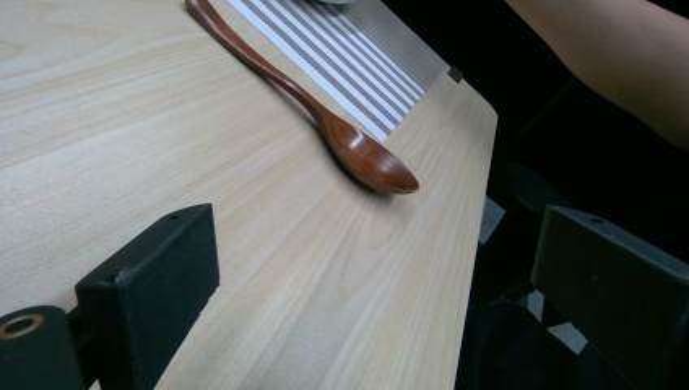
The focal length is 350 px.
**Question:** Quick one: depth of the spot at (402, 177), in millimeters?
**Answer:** approx. 216 mm

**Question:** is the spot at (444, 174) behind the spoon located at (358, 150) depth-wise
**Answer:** yep

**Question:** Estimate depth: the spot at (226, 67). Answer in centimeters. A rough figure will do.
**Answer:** approx. 21 cm

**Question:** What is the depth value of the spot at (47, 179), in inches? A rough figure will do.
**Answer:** approx. 5 in

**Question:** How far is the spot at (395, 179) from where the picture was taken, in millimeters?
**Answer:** approx. 213 mm

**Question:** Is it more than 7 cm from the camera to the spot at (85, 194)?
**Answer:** yep

